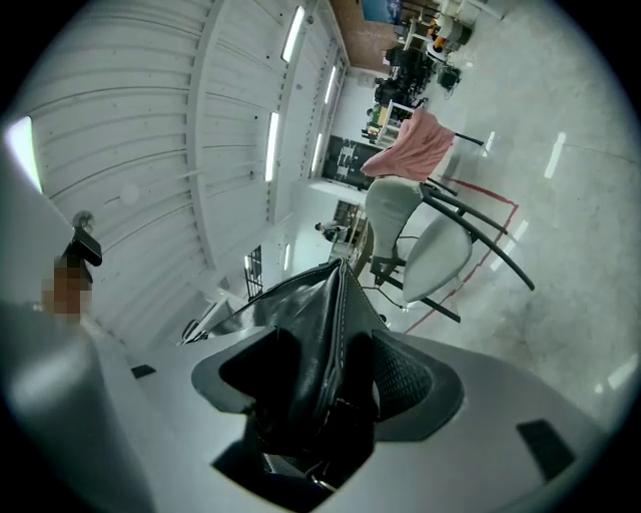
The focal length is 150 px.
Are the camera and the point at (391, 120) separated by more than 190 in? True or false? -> false
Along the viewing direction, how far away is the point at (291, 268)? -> around 516.2 cm
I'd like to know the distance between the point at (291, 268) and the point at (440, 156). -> around 486.1 cm
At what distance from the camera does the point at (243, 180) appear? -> around 241.5 cm
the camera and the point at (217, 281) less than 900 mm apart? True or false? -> false
